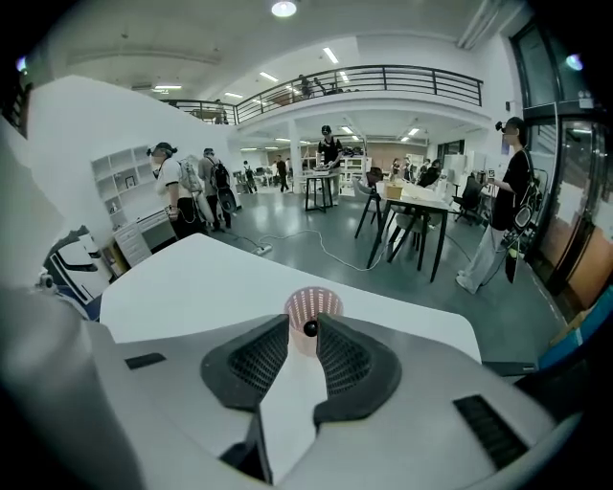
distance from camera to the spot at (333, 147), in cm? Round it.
276 centimeters
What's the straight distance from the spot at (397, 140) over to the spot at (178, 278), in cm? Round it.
714 centimeters
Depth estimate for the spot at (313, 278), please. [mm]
382 millimeters
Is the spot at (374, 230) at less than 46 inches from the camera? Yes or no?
No
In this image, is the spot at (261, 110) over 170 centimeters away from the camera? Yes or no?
Yes
